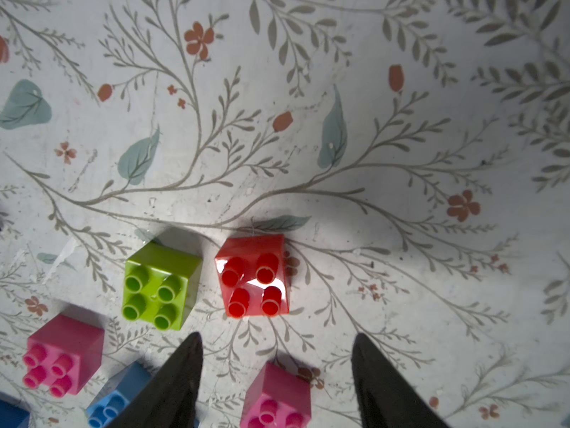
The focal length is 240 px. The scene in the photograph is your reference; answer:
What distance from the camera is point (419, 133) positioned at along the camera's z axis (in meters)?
0.107

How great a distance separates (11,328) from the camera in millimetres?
160

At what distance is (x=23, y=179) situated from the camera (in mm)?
126

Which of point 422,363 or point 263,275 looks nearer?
point 263,275

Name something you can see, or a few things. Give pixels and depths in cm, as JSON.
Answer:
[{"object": "red brick", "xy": [252, 275], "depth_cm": 11.2}, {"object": "lime green brick", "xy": [159, 284], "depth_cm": 11.7}, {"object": "pink brick", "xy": [277, 396], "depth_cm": 13.7}]

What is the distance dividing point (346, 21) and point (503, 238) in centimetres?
11.9

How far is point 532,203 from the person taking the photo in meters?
0.113

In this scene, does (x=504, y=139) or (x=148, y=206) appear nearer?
(x=504, y=139)

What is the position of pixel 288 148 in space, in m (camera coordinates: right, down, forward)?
(0.001, -0.029, 0.113)

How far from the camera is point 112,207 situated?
128 mm

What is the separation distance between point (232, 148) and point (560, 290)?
178mm

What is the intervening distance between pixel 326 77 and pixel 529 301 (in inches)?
5.83

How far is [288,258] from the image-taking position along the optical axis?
13.0cm

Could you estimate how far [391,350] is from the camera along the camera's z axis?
5.63 inches

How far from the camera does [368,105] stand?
105 millimetres

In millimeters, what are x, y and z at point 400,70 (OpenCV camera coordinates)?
(48, -56, 100)

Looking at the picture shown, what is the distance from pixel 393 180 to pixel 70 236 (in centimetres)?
17.8
